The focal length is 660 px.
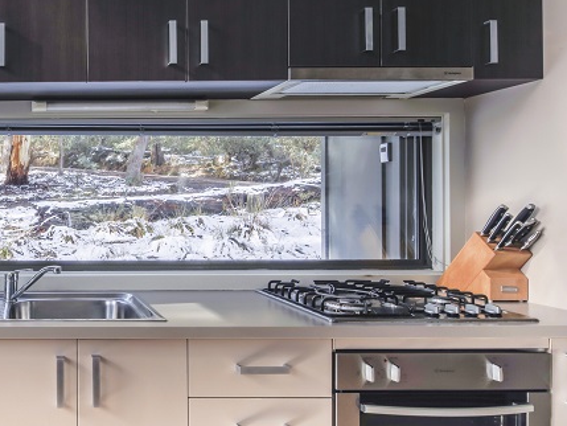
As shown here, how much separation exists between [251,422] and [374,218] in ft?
3.89

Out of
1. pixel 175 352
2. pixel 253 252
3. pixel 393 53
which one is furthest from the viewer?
pixel 253 252

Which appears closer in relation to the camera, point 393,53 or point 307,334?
point 307,334

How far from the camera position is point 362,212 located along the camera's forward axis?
279 centimetres

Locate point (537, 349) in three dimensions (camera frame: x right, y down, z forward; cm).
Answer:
(72, 39, 197)

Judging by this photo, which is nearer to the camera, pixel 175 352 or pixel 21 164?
pixel 175 352

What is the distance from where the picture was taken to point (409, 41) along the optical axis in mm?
2202

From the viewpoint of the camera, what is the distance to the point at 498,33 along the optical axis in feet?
7.41

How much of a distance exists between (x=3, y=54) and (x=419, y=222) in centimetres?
172

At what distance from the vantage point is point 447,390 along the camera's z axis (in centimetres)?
193

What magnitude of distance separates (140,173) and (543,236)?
4.90 ft

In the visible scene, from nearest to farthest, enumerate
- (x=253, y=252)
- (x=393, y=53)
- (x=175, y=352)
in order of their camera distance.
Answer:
(x=175, y=352), (x=393, y=53), (x=253, y=252)

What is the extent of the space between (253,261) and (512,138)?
3.50 feet

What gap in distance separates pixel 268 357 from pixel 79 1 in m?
1.26

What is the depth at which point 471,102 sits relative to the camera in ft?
8.77

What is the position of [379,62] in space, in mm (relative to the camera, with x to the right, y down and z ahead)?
(314, -495, 2199)

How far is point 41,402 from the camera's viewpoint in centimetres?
180

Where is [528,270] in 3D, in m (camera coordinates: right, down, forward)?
(0.85, 0.20, 2.40)

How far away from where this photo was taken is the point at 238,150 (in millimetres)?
2667

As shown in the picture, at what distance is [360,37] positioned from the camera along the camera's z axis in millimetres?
2180

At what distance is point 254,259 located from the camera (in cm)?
267

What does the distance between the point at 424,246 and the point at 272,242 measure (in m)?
0.62
